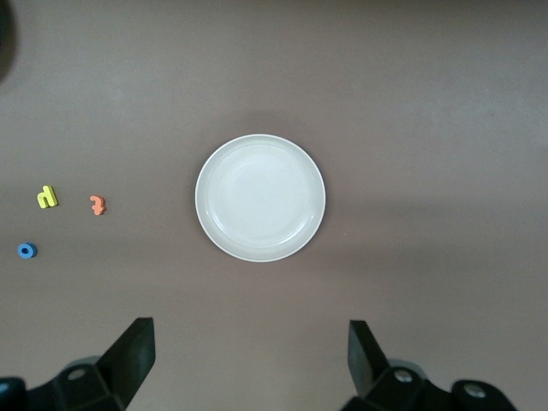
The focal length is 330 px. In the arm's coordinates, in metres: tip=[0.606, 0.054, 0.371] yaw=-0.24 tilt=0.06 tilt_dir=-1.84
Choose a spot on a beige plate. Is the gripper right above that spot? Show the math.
Beige plate: at (261, 197)
Spot straight below the gripper: (267, 203)
Gap right in the picture ≈ -0.010 m
Gap up in the picture ≈ 0.010 m
Picture right, in the arm's axes = (cos(yaw), sin(yaw)) = (cos(-0.24), sin(-0.24)) = (0.971, -0.238)
Picture up, in the arm's axes = (-sin(yaw), cos(yaw)) = (0.238, 0.971)
Move = gap right · picture right + gap up · picture up = -0.010 · (0.971, -0.238) + 0.010 · (0.238, 0.971) = (-0.007, 0.012) m
New position = tip + move = (0.606, 0.054) + (-0.007, 0.012) = (0.599, 0.066) m
Distance to move = √((-0.007)² + 0.012²) = 0.014 m
Lined up (within 0.02 m)? 0.014 < 0.02, so yes
